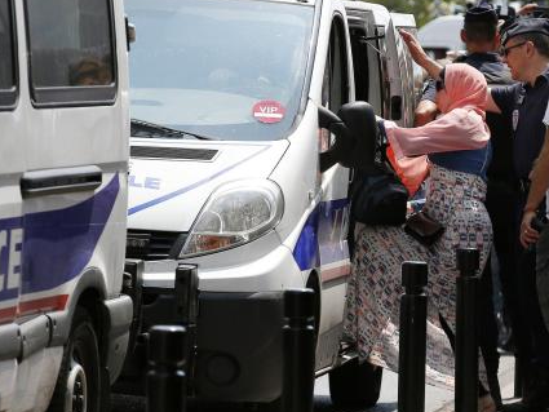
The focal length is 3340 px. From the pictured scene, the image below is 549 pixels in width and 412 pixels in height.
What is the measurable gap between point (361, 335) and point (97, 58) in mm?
4054

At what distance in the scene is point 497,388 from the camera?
1822 centimetres

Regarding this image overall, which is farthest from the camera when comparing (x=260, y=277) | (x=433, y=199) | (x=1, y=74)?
(x=433, y=199)

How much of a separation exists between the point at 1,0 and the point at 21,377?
131 centimetres

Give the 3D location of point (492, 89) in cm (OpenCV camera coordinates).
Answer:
(122, -65, 1862)

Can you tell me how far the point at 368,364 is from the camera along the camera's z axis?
18.8 meters

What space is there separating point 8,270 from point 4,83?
25.2 inches

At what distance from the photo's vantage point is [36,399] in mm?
12055

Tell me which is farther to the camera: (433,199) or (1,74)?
(433,199)

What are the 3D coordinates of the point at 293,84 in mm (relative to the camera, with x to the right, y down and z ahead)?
(94, -591, 16255)

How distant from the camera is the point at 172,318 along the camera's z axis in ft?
48.1

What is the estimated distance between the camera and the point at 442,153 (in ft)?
57.4

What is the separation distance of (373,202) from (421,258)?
2.04 ft

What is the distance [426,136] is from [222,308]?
281cm

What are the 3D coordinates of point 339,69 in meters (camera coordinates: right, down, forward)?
(0.34, -0.72, 17.55)

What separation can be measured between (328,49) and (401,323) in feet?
9.58

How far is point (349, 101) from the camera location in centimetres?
1749

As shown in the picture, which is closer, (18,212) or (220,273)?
(18,212)

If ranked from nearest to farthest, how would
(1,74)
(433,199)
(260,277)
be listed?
(1,74), (260,277), (433,199)

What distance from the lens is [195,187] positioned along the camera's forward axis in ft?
49.5

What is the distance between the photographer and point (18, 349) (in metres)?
11.6

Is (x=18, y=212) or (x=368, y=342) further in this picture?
(x=368, y=342)

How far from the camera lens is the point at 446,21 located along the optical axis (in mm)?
49977
